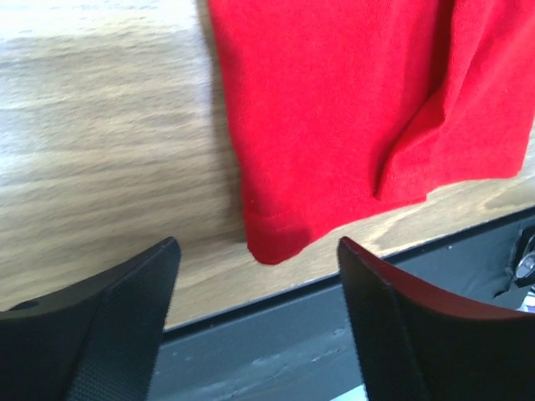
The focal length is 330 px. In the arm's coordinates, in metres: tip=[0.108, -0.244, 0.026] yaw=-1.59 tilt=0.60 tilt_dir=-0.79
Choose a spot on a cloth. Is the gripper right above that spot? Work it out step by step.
Cloth: at (370, 104)
Where the gripper would land: (248, 236)
Gap right in the image: about 0.066 m
Gap up in the image: about 0.057 m
Image right, in the arm's axes = (cos(yaw), sin(yaw)) = (cos(-1.59), sin(-1.59)) = (-0.019, -1.000)
Image up, in the arm's axes = (-sin(yaw), cos(yaw)) = (1.000, -0.019)
Move = gap right * image right + gap up * image up = 0.066 * (-0.019, -1.000) + 0.057 * (1.000, -0.019) = (0.056, -0.067) m
Target = tip + move = (0.108, -0.244) + (0.056, -0.067) = (0.164, -0.311) m
Length of the move = sqrt(0.056^2 + (-0.067)^2) = 0.087 m
Lined up (within 0.02 m)? 0.087 >= 0.02, so no
